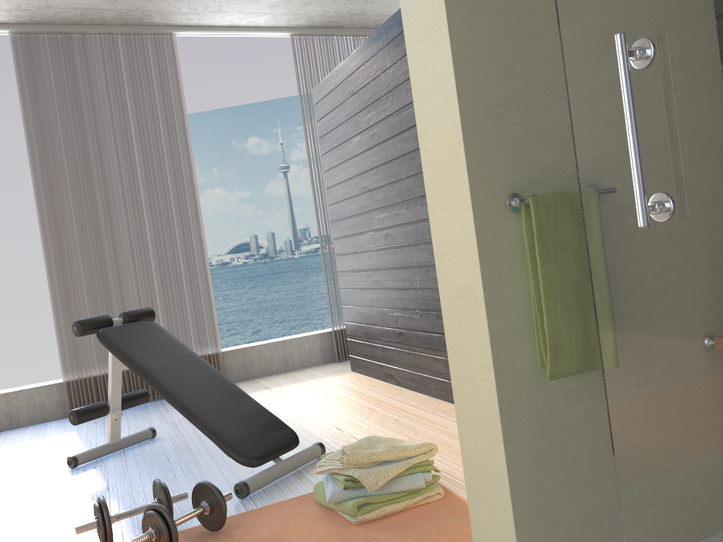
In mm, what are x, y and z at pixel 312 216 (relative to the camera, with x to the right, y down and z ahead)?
(-2690, -3000, 34326)

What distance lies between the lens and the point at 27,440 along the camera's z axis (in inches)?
155

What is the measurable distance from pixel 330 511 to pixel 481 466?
0.85m

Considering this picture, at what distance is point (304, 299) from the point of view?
1362 inches

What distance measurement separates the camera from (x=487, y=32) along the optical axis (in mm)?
1444

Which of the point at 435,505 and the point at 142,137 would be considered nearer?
the point at 435,505

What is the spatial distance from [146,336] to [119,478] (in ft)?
2.22

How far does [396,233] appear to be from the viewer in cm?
374

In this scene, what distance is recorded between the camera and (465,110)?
4.64 feet

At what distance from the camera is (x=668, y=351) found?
1008 mm

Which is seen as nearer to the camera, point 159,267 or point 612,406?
point 612,406

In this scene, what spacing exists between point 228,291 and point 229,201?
5.00m

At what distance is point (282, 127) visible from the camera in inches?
1350

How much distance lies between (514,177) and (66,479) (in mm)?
2652

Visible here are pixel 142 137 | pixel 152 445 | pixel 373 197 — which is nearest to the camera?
pixel 152 445

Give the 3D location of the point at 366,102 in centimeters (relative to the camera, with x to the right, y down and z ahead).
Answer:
(3, -104, 387)

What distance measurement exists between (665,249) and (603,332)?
0.21 m

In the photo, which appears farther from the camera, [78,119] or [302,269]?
[302,269]

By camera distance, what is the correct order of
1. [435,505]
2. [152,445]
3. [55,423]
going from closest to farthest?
[435,505]
[152,445]
[55,423]

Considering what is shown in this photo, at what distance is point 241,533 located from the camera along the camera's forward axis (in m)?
2.11

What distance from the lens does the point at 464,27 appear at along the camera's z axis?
1419 millimetres

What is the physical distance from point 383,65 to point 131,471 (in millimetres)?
2536

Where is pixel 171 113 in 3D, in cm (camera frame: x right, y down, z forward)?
(-144, -119, 473)
